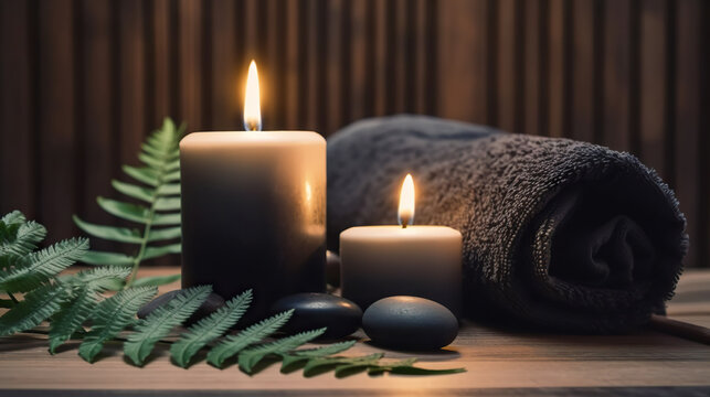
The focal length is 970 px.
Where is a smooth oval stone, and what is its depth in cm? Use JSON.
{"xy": [410, 323], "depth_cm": 44.7}
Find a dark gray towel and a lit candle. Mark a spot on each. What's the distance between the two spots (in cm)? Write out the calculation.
Dark gray towel: pixel (520, 218), depth ≈ 48.7 cm
Lit candle: pixel (253, 208), depth ≈ 49.5 cm
Difference in the image plane ≈ 13.5 cm
Depth difference = 49.5 - 48.7 = 0.8 cm
Distance = sqrt(difference in the image plane^2 + depth difference^2) = sqrt(13.5^2 + 0.8^2) = 13.5 cm
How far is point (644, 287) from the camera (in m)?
0.50
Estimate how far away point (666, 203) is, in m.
0.49
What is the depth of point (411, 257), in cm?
50.4
